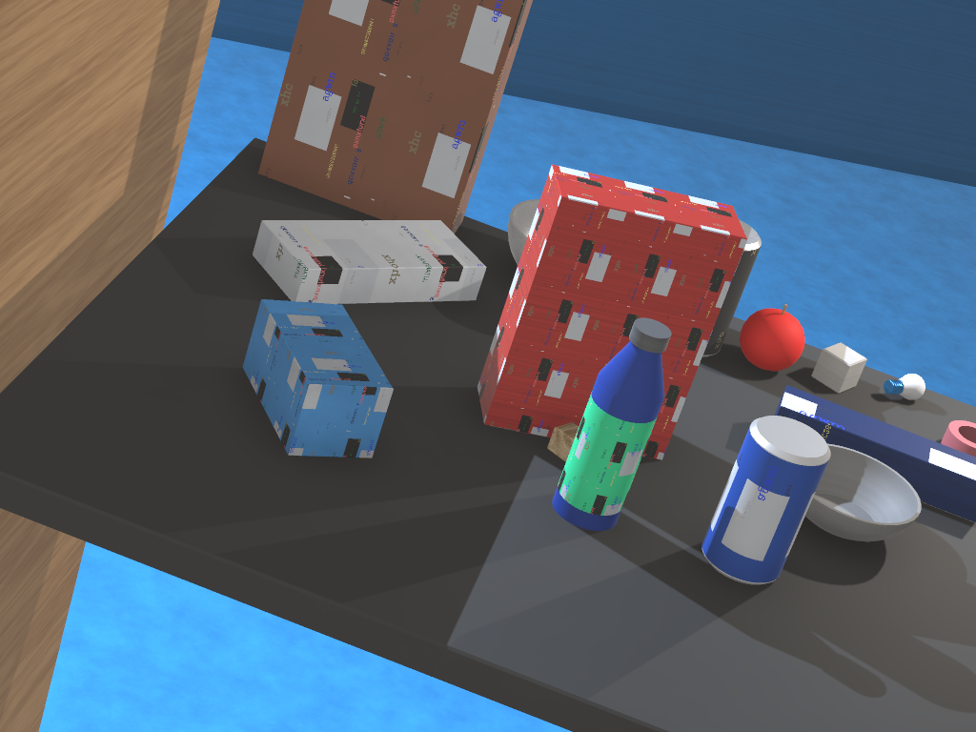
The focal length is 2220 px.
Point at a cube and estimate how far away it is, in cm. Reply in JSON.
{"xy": [839, 367], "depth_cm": 208.6}
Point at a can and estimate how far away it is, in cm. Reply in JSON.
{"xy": [765, 499], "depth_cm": 170.9}
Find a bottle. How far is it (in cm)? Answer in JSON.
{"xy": [614, 431], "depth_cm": 170.9}
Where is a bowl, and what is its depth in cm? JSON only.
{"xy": [863, 498], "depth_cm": 190.9}
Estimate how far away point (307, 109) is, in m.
2.100
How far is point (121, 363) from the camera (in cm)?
176.3
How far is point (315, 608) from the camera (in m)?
1.572
